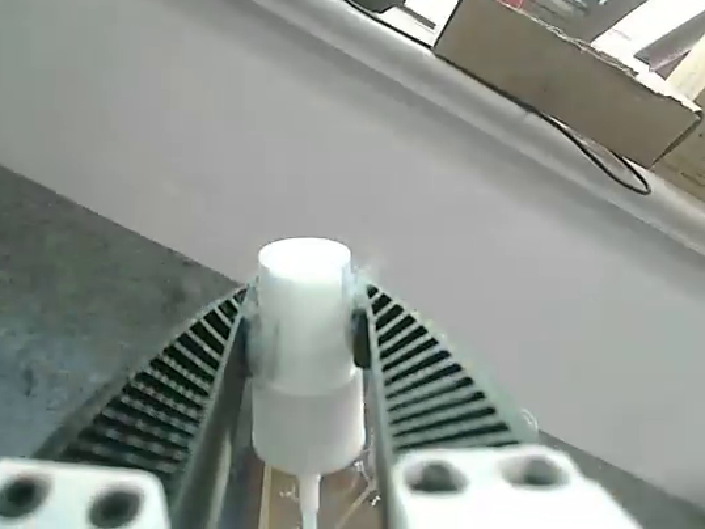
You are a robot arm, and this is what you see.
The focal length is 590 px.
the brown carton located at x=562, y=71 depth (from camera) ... 45 centimetres
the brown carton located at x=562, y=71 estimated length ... 21 centimetres
